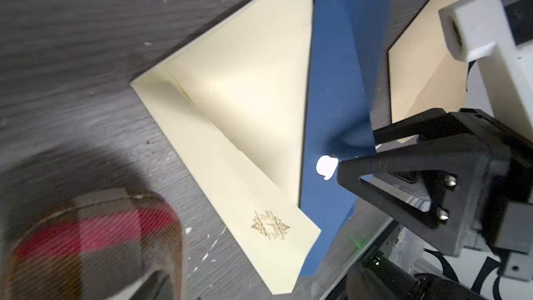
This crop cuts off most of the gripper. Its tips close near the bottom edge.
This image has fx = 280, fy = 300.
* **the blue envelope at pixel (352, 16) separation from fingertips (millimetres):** 171
